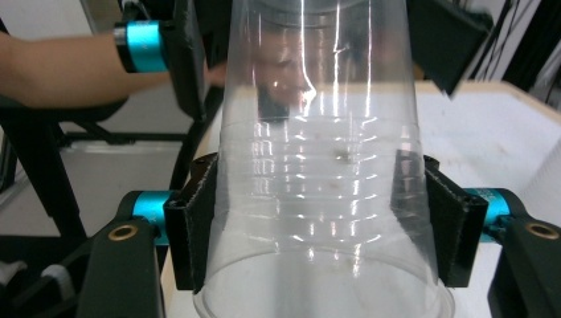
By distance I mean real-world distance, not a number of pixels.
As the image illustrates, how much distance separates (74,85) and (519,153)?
0.547m

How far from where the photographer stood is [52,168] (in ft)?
1.560

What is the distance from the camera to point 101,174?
1.413m

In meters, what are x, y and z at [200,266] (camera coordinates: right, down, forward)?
(-0.021, 0.029, 0.076)

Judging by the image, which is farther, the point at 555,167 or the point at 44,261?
the point at 44,261

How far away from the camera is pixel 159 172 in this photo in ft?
4.673

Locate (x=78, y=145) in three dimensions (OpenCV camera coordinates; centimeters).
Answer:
(-110.6, -7.4, 156.8)

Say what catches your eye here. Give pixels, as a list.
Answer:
- cup [318, 199]

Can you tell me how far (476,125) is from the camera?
413 mm

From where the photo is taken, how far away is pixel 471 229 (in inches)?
2.77

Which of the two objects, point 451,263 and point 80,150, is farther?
point 80,150

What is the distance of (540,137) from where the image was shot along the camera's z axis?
0.388 metres

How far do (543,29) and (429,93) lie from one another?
1019mm

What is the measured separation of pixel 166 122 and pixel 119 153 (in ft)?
1.082

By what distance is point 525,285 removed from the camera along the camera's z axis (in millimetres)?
51

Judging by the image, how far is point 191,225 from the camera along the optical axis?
71mm

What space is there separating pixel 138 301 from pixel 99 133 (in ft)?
5.784

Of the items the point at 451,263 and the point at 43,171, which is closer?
the point at 451,263
